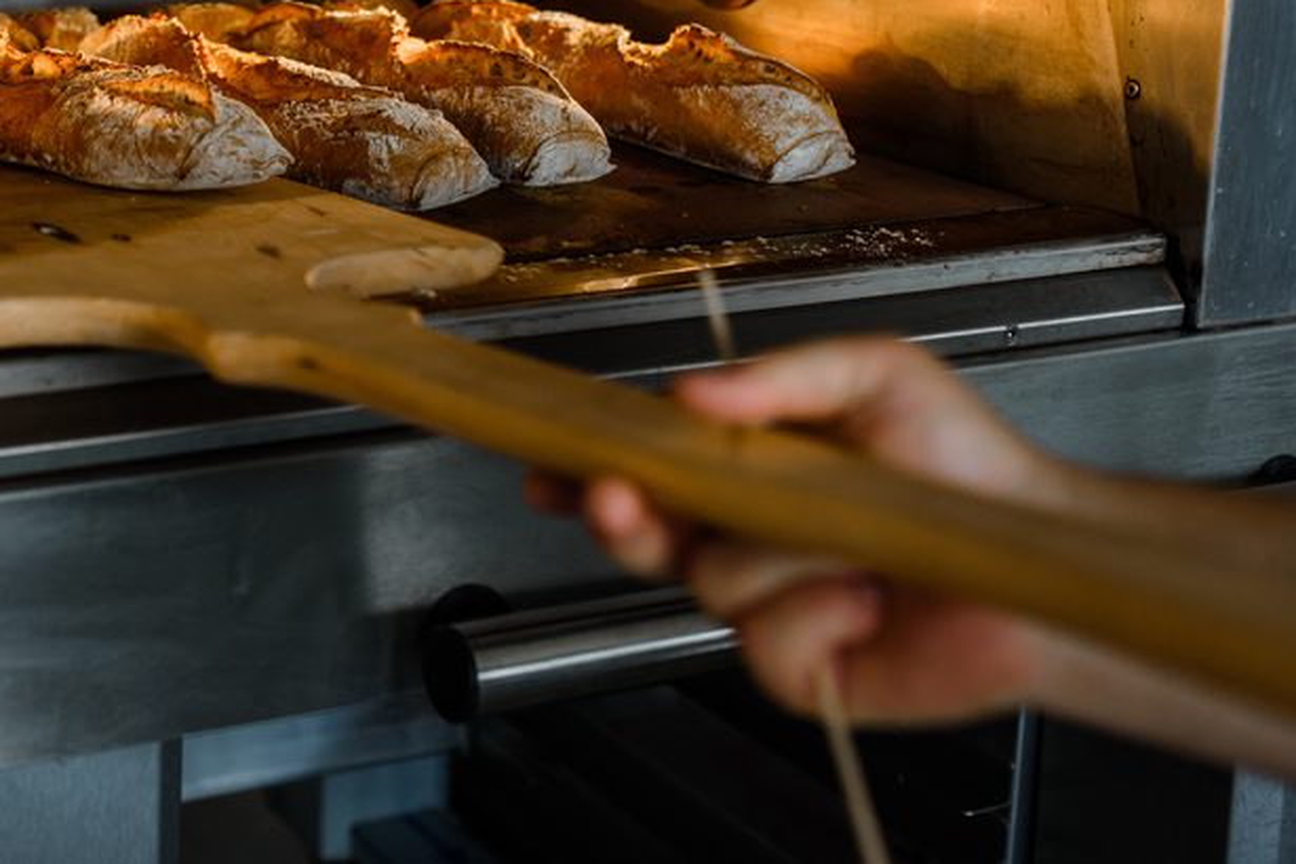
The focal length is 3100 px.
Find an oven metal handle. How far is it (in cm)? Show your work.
Position in the image: (567, 654)
Edges: (424, 675), (728, 629)
Apparent span = sqrt((728 - 424)^2 + (675 - 629)^2) = 307 px
True span ≈ 13.6 cm
Depth = focal length * true span / apparent span = 3100 * 13.6 / 307 = 137.3 cm
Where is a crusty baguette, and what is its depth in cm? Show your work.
Position in the image: (671, 87)
Edges: (426, 7), (852, 154)
Apparent span = sqrt((852 - 426)^2 + (154 - 7)^2) = 451 px
True span ≈ 23.9 cm
Depth = focal length * true span / apparent span = 3100 * 23.9 / 451 = 164.3 cm
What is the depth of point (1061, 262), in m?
1.527
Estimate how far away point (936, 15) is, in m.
1.659
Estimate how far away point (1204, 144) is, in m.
1.533
